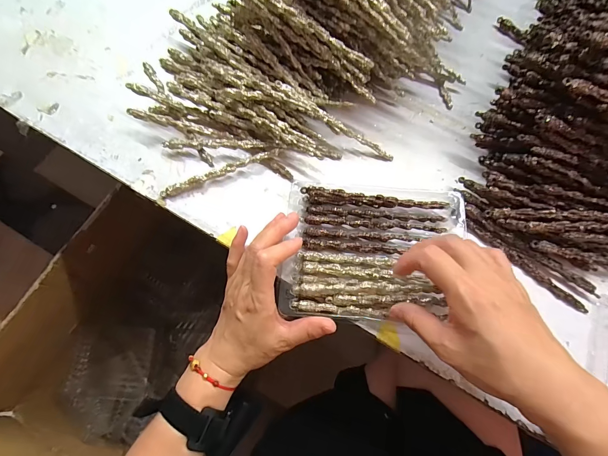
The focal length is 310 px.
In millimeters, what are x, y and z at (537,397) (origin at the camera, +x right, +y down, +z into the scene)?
(149, 108, 199)

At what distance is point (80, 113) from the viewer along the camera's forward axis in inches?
15.15

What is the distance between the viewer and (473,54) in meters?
0.427

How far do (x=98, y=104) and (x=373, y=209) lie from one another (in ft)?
1.180

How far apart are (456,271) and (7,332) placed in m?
0.650

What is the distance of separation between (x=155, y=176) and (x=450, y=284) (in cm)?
32.2

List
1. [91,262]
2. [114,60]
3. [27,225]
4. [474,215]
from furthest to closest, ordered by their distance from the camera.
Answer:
[27,225] → [91,262] → [114,60] → [474,215]

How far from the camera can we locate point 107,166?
14.20 inches

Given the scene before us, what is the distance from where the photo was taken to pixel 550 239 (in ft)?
1.057

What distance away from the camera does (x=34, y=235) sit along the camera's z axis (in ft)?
3.520

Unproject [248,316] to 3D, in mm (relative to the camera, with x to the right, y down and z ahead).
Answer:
(-51, 82, 291)

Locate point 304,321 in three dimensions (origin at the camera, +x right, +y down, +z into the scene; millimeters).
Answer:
(1, 86, 286)

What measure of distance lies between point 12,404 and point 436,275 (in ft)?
2.619

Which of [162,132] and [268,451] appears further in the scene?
[268,451]

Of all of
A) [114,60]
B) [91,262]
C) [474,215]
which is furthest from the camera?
[91,262]

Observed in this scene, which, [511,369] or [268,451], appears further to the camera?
[268,451]

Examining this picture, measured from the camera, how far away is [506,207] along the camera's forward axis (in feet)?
1.061

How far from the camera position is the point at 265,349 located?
0.969 ft

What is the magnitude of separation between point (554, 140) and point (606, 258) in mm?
133

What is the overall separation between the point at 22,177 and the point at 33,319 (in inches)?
31.43

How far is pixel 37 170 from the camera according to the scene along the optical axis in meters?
1.076

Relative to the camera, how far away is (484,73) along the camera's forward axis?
1.352ft

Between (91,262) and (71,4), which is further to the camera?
(91,262)
